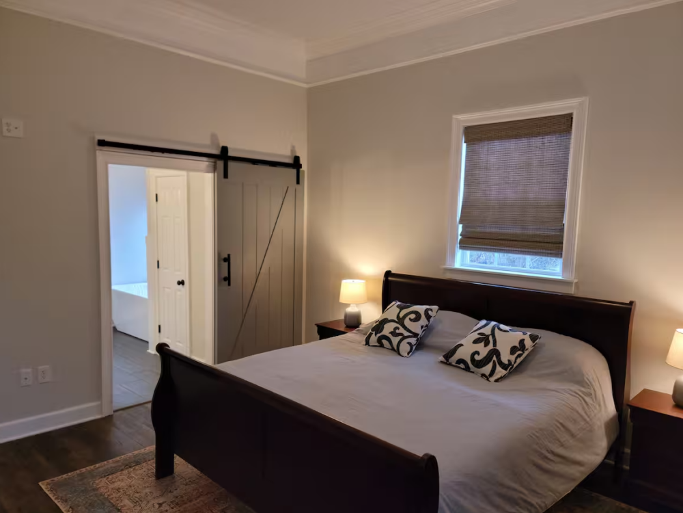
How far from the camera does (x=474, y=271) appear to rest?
3651 mm

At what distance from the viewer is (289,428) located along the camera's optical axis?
200cm

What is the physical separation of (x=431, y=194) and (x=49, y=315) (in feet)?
9.59

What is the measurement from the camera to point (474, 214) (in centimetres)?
366

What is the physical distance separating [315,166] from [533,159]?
2169 millimetres

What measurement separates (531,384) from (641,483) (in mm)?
762

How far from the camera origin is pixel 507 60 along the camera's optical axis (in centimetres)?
342

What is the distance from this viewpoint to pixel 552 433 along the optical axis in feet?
7.50

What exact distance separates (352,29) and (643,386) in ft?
11.3

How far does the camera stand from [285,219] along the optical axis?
4730mm

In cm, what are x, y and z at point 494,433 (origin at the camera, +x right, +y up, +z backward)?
(66, -76, -208)

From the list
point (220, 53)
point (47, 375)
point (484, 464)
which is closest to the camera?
point (484, 464)

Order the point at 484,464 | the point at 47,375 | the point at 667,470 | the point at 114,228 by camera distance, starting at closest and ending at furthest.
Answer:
the point at 484,464 < the point at 667,470 < the point at 47,375 < the point at 114,228

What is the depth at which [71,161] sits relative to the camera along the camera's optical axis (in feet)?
11.0

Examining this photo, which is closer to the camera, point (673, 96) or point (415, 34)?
point (673, 96)

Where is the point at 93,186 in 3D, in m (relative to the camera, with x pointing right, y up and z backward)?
(-1.76, 0.50, -3.48)

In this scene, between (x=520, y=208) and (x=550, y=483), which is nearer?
(x=550, y=483)

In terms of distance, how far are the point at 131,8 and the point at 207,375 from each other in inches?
108

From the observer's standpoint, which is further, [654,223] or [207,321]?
[207,321]

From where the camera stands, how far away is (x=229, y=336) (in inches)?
173

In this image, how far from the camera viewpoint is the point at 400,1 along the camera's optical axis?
3.59 m

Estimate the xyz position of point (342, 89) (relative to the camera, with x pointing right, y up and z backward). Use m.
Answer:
(0.01, 1.54, -4.51)

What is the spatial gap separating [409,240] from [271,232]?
4.45 feet
